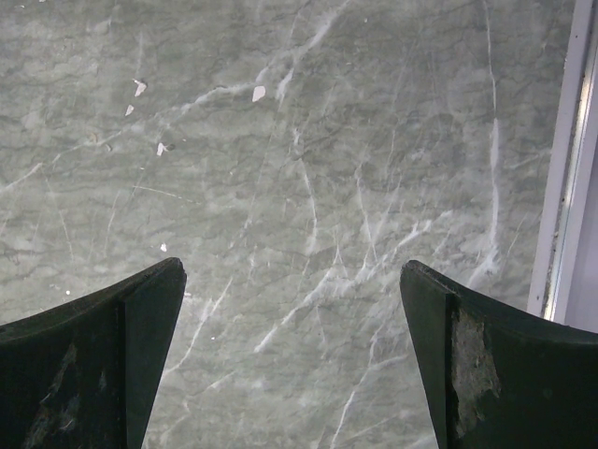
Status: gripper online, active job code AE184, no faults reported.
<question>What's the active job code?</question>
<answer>The active job code is AE184.</answer>
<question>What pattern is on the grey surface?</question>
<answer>Marble-like, with pale veins</answer>
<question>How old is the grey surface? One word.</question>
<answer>Unknown</answer>
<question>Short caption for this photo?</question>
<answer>Gripper above a grey marbled surface</answer>
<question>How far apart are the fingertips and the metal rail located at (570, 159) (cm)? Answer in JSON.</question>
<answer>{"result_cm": 21.8}</answer>
